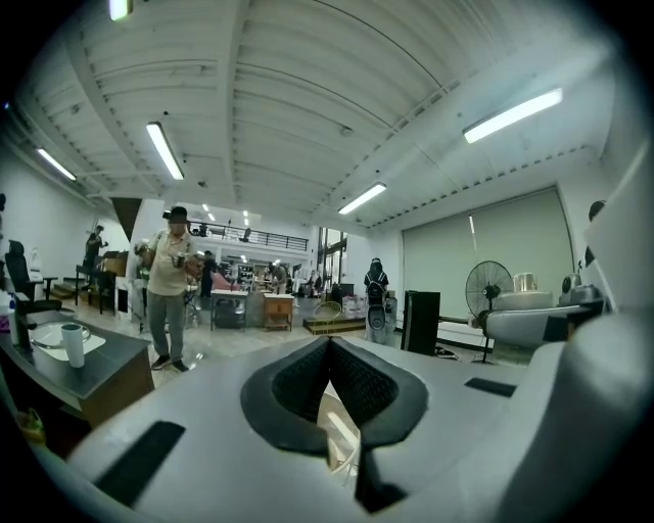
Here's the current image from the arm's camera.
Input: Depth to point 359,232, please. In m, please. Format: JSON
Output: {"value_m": 4.588}
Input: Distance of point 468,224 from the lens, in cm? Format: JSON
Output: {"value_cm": 243.3}
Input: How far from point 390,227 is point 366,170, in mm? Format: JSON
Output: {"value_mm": 2134}
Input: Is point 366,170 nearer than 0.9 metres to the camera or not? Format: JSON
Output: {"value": false}
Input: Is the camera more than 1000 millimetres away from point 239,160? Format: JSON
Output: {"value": true}
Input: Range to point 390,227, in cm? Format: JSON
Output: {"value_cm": 395.0}
